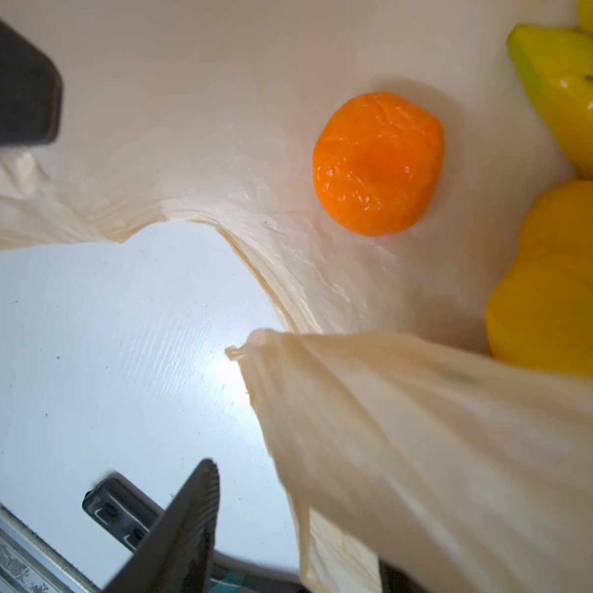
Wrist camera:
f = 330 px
(1) If the gripper moved sideways into the yellow lemon, which side of the gripper, right or left, would trail behind the contact, as the camera sees it?
Solution: left
(2) To move the orange tangerine at <379, 164> onto the spot of the yellow lemon by the shortest path, which way does it go in the image, right or left?
Solution: right
(3) Suppose the photo is turned upside down. Does the yellow lemon end up nearer the bottom than the orange tangerine at <379, 164>?
Solution: no
(4) A curtain is raised over the photo from its bottom edge. Which of the orange tangerine at <379, 164> or the yellow lemon gets covered first?
Solution: the yellow lemon
